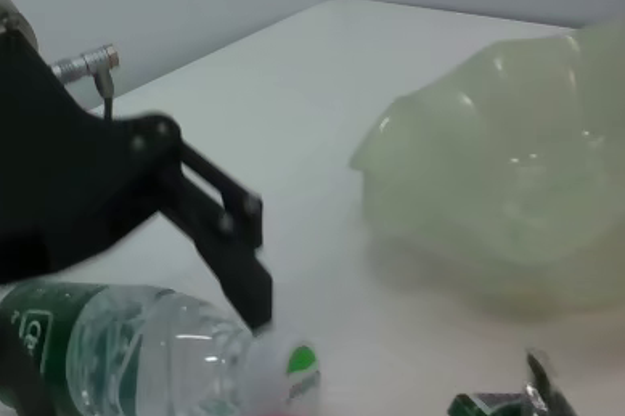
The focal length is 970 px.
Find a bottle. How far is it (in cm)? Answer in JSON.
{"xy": [143, 362], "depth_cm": 39.0}
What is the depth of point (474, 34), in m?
0.726
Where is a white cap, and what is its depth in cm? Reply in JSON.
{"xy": [281, 367], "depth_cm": 36.1}
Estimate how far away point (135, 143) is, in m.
0.313
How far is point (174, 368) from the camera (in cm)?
38.5
